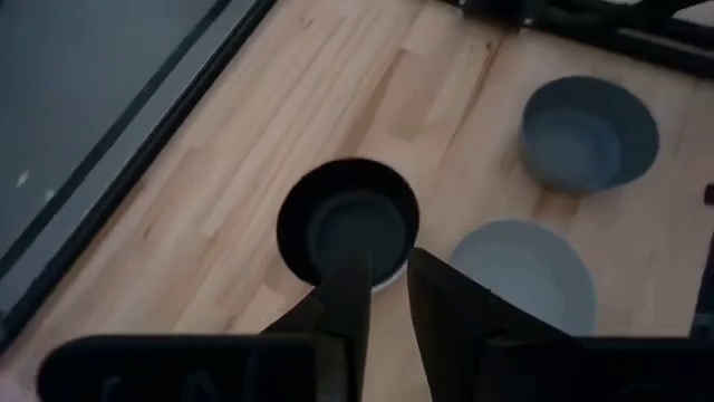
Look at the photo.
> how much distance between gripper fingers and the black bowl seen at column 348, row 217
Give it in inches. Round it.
14 inches
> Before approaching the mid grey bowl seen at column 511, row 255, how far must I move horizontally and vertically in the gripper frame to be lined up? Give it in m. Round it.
right 0.18 metres, then down 0.16 metres
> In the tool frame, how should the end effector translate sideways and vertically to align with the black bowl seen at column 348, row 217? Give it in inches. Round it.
left 1 inch, then down 5 inches
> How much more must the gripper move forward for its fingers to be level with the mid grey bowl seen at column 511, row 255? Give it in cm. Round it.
31 centimetres
